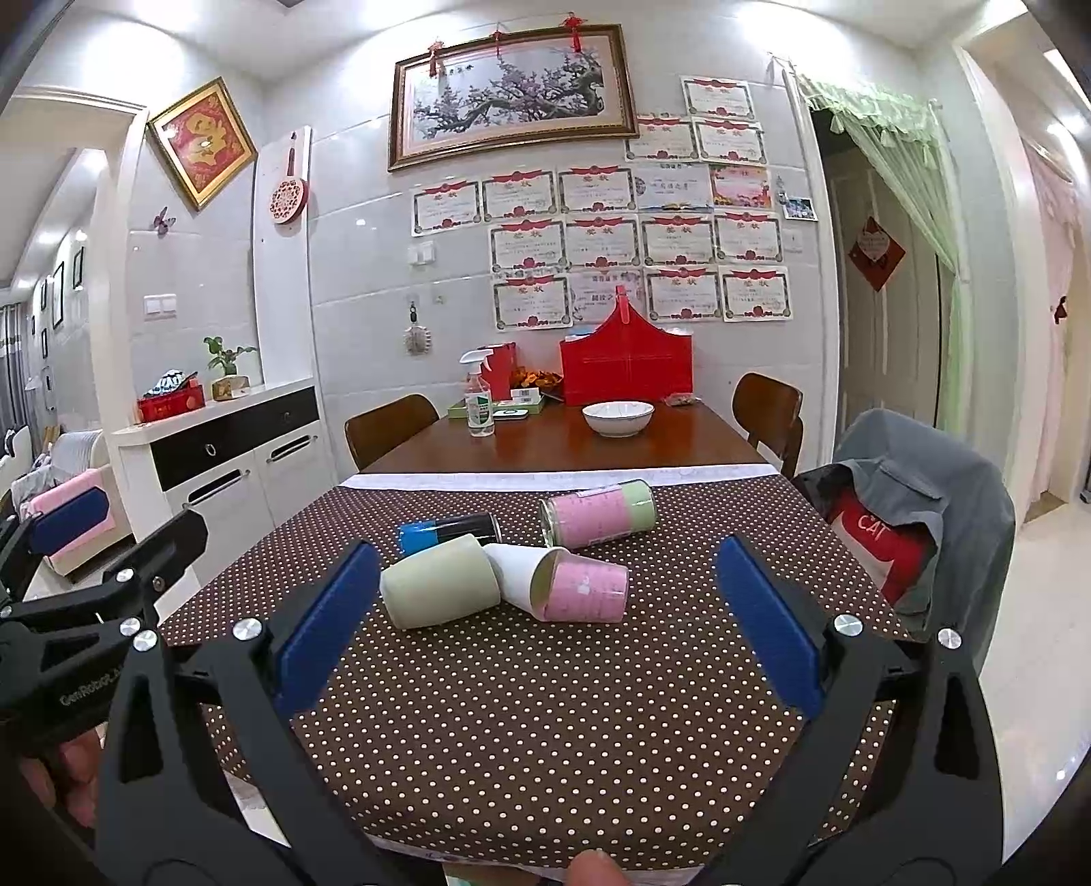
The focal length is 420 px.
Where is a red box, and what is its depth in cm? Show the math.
Location: (626, 361)
Edge pixels: (560, 348), (691, 341)
Size in pixels = sqrt((691 - 560)^2 + (348 - 341)^2) = 131 px
True size ≈ 41.4 cm
Distance from the camera = focal length * true size / size in pixels = 420 * 41.4 / 131 = 132.7 cm
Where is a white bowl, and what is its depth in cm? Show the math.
Location: (611, 426)
Edge pixels: (585, 419), (650, 419)
Size in pixels = 650 - 585 = 65 px
True size ≈ 14.9 cm
Distance from the camera = focal length * true size / size in pixels = 420 * 14.9 / 65 = 96.3 cm
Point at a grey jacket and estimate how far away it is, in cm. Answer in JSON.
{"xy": [907, 471], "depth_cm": 53.9}
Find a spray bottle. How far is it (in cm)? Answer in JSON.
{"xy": [479, 398], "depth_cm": 104.0}
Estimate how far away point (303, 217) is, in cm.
145.5
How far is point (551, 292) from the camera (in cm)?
145.3
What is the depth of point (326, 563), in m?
0.48
